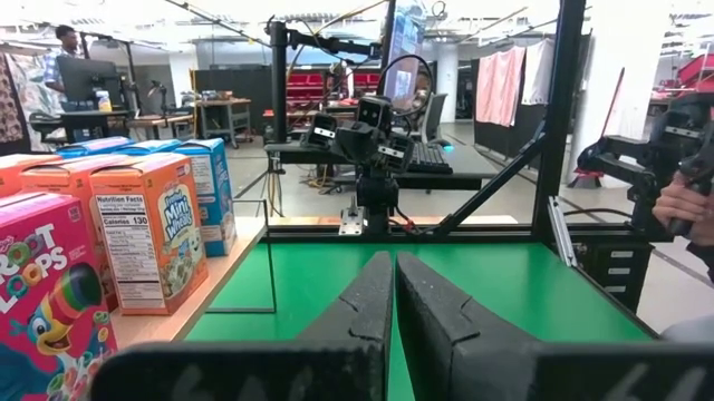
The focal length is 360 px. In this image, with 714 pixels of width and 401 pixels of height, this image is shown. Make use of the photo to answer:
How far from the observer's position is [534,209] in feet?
2.56

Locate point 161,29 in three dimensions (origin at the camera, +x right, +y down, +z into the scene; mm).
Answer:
(-2537, -2230, 4566)

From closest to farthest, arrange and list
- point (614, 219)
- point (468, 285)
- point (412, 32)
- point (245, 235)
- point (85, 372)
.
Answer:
point (85, 372) < point (245, 235) < point (468, 285) < point (614, 219) < point (412, 32)

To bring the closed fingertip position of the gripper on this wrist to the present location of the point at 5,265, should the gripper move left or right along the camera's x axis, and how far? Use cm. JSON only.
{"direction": "left", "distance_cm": 17.1}

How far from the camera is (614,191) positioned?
401.3 cm

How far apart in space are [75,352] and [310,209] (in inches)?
134.35

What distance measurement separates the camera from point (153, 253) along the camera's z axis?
28.8 centimetres

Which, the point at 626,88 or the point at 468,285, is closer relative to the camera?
the point at 468,285

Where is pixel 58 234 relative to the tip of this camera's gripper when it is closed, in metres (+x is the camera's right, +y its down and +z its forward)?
(-0.170, -0.003, 0.080)

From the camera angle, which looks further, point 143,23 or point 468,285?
point 143,23

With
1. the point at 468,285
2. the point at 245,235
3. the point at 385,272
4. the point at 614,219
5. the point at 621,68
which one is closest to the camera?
the point at 385,272

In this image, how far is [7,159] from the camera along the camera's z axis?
305 mm

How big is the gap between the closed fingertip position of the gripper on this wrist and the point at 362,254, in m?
0.64

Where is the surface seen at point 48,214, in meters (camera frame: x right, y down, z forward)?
(-0.160, 0.005, 0.183)

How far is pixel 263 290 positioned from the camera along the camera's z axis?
61.1 cm

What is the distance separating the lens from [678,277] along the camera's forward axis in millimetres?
2371

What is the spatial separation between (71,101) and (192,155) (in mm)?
4345

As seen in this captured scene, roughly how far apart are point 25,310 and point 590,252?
35.49 inches

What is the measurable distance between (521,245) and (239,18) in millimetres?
4890

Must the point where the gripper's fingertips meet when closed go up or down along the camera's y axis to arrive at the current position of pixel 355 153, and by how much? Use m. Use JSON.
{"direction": "up", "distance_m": 0.100}

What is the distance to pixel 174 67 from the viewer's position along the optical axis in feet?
15.74

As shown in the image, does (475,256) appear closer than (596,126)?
Yes

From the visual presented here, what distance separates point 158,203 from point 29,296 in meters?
0.12

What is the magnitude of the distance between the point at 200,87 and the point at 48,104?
6.531ft

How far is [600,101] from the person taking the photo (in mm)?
3868

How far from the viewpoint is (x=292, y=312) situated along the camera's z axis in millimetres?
553

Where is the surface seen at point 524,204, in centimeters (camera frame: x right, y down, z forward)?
(146.9, 0.4, 320.9)
